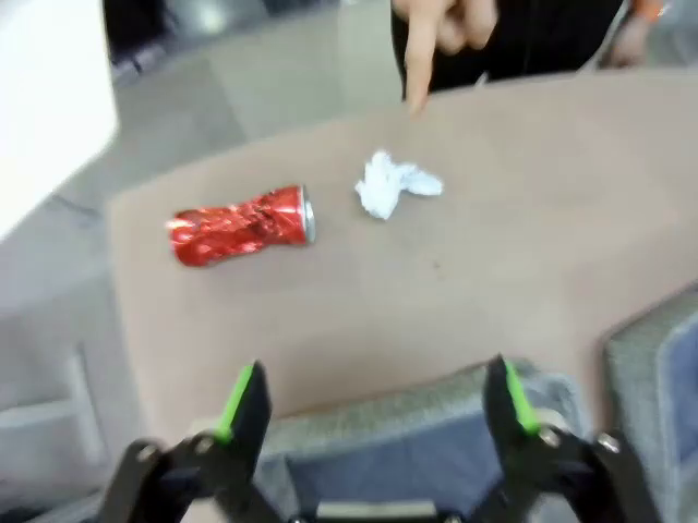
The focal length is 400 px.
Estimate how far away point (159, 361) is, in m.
0.355
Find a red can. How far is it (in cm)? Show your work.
Pixel: (207, 234)
Endpoints: (237, 205), (247, 253)
Span in pixels = sqrt((247 - 237)^2 + (253 - 205)^2) = 49 px
Actual span ≈ 4.2 cm
Depth = focal length * actual span / span in pixels = 400 * 4.2 / 49 = 34.3 cm
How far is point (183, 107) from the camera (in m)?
1.427
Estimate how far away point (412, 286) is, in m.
0.349
